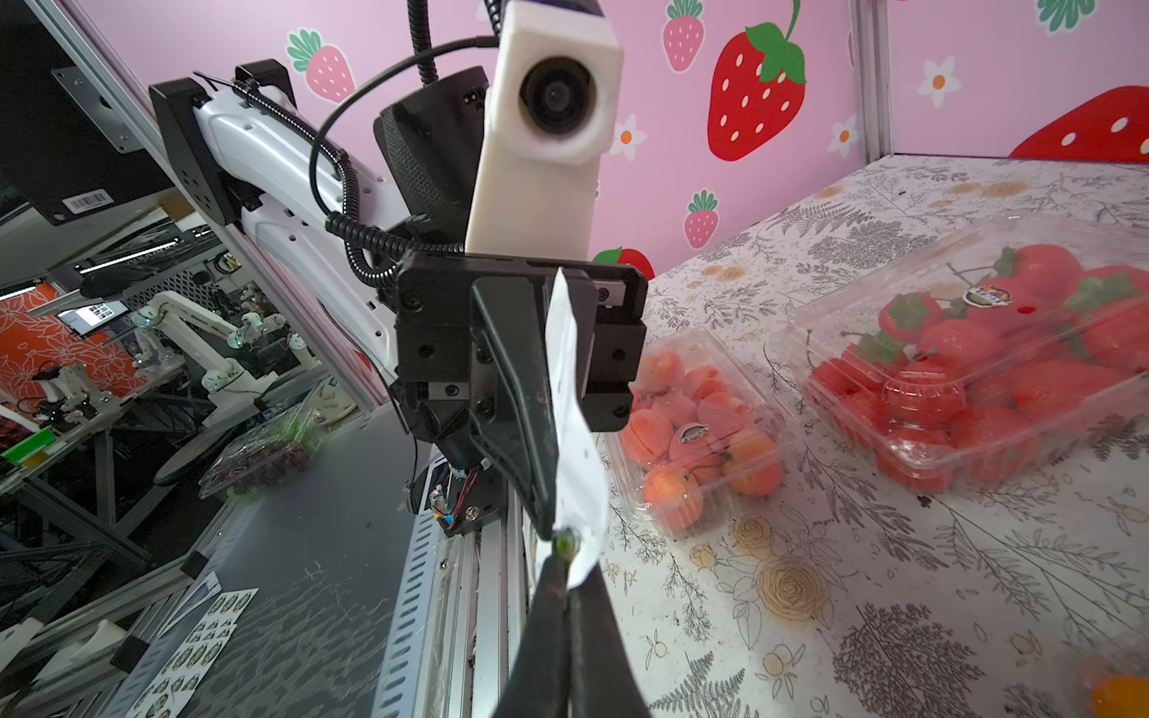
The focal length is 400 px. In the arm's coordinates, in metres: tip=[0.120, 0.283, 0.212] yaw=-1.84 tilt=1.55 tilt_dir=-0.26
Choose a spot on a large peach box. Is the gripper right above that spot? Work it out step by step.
Large peach box: pixel (696, 428)
Spot straight below the gripper: (570, 581)
Offset right in the picture: about 0.050 m
Offset up in the picture: about 0.197 m
Picture right, in the arm's axes = (cos(yaw), sin(yaw)) = (cos(-1.84), sin(-1.84)) = (-0.266, -0.964)
Picture up, in the arm's axes = (-sin(yaw), cos(yaw)) = (0.964, -0.266)
Move = offset right * picture right + offset up * picture up = 0.050 * (-0.266, -0.964) + 0.197 * (0.964, -0.266) = (0.177, -0.101) m
Goal = tip + move = (0.120, 0.283) + (0.177, -0.101) = (0.297, 0.182) m
Length of the move = sqrt(0.177^2 + (-0.101)^2) = 0.204 m
Lined up (within 0.02 m)? 0.204 >= 0.02, so no
